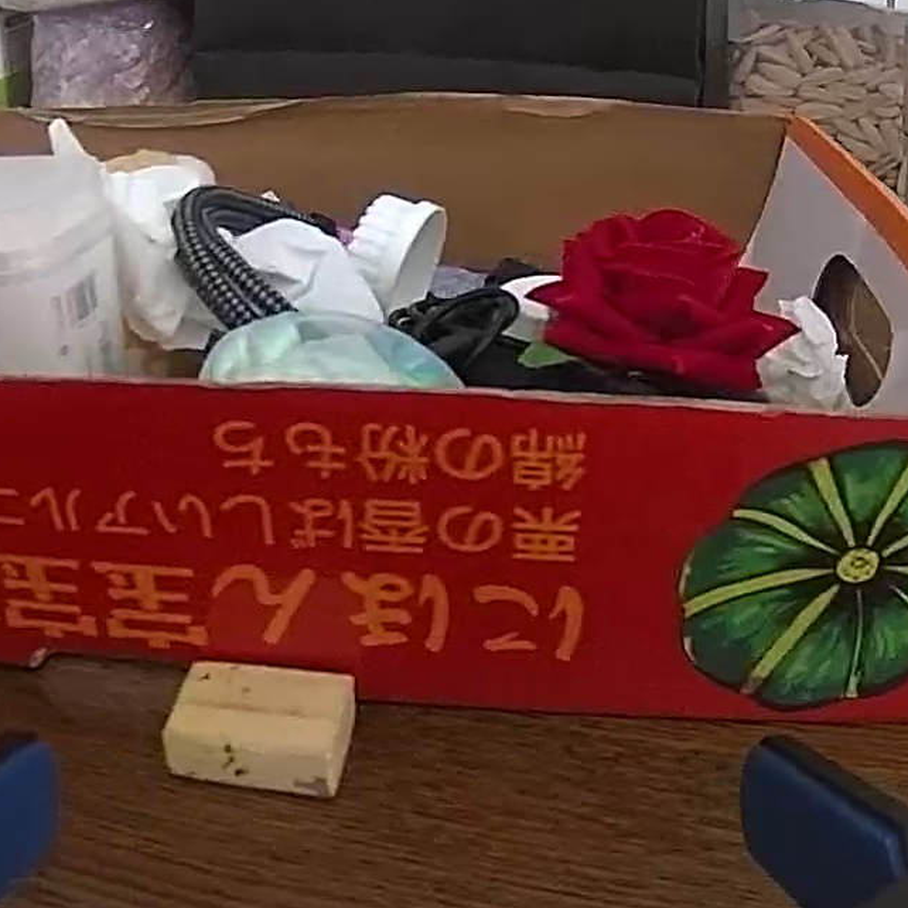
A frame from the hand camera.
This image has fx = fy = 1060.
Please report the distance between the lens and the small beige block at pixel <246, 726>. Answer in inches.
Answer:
It's roughly 7.2 in from the lens.
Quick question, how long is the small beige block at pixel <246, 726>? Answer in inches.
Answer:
close to 1.3 in
